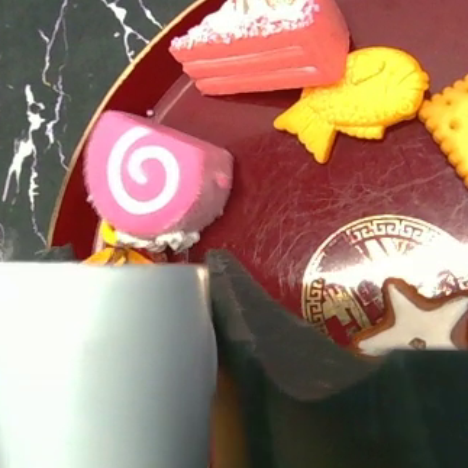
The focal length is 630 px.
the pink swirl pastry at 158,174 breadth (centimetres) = 6.4
